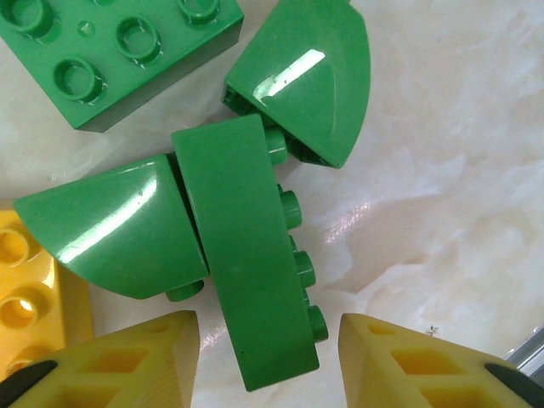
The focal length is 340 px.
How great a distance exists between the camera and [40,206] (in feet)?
0.218

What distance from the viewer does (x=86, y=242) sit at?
6.9cm

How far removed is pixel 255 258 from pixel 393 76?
0.243ft

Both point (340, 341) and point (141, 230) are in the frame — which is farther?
point (340, 341)

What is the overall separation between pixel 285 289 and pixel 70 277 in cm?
5.8

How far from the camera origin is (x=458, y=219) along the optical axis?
0.385 ft

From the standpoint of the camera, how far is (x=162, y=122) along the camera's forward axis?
0.097 metres

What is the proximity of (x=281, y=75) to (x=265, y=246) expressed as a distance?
0.037m

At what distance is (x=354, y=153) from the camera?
0.107 metres

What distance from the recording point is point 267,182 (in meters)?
0.072

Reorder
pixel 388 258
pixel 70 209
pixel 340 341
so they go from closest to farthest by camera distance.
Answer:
pixel 70 209 < pixel 340 341 < pixel 388 258

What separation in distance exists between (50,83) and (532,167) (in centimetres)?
15.1

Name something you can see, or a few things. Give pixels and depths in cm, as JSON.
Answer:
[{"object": "long green lego", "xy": [246, 263], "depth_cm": 7.4}, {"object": "yellow brick", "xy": [21, 289], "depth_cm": 7.9}]

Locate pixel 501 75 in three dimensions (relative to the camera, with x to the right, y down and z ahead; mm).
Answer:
(79, -44, 110)

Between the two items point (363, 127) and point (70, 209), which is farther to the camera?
point (363, 127)

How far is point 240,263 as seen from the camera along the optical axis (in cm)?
7.4

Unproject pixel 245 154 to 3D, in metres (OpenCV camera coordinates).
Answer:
(-0.004, -0.011, 0.070)

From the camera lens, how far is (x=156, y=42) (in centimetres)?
7.1
